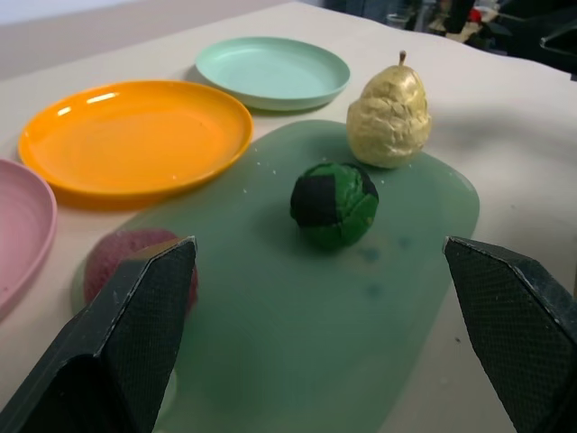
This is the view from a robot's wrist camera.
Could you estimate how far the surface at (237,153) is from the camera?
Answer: That's 29.5 cm.
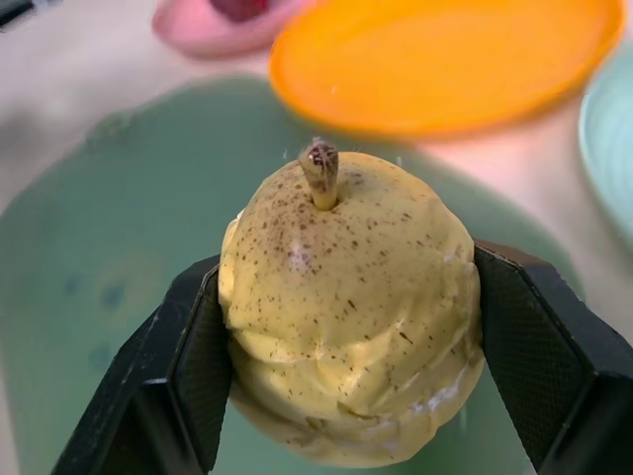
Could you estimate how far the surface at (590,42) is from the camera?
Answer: That's 19.7 cm.
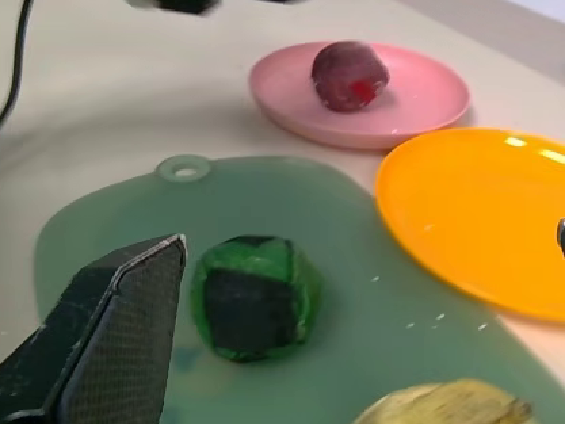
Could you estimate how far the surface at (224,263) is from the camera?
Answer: That's 23.6 cm.
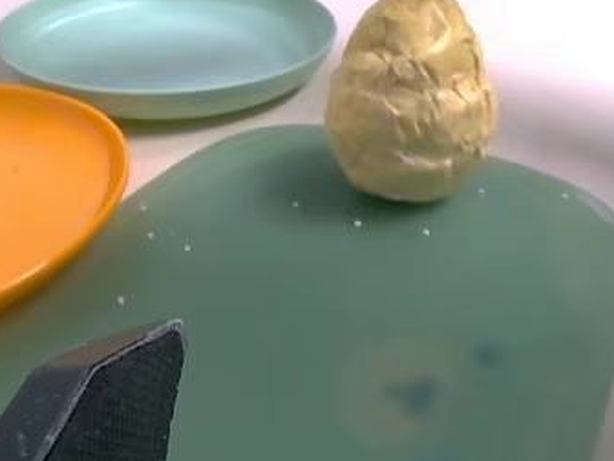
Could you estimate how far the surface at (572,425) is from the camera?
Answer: That's 21.4 cm.
